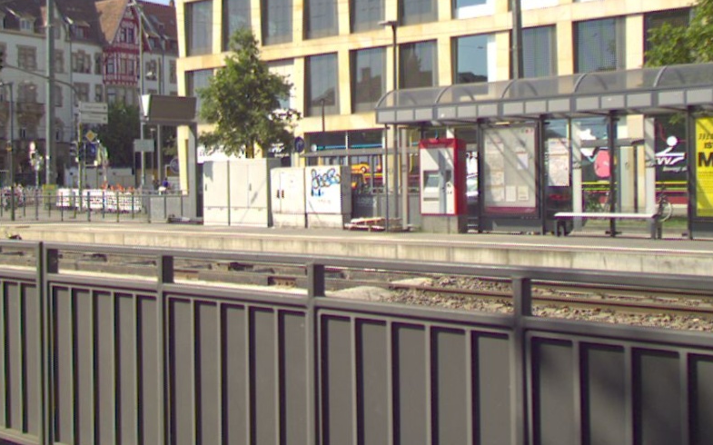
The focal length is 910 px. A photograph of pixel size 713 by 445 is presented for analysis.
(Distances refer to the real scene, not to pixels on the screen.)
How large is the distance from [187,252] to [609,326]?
1074 cm

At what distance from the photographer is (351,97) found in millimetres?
43128

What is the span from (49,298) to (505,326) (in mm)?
4697

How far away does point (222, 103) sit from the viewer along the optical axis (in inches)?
1487

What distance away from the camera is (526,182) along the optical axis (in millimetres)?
18654

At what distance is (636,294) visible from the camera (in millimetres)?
12324

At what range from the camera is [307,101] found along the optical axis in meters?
44.7

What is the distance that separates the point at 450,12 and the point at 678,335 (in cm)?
3253

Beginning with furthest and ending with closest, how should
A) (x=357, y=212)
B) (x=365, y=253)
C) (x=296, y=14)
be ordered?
(x=296, y=14), (x=357, y=212), (x=365, y=253)

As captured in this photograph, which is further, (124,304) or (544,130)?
(544,130)

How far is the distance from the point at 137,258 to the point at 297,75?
91.5 ft

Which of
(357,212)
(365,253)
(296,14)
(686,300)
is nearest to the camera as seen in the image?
(686,300)

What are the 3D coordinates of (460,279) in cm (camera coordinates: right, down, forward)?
(150, 80, 1373)

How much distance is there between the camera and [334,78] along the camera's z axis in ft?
143

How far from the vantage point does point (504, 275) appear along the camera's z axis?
1409 cm

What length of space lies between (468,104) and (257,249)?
4.77 m

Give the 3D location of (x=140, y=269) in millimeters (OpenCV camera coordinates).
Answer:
(-4138, 863, 17058)

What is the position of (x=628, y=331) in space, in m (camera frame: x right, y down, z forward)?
(2.57, 1.00, 9.08)

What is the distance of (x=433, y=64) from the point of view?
40437mm

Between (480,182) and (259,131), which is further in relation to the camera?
(259,131)

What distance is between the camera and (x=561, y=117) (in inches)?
713

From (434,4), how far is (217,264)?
26.8 m

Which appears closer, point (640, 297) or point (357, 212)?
point (640, 297)
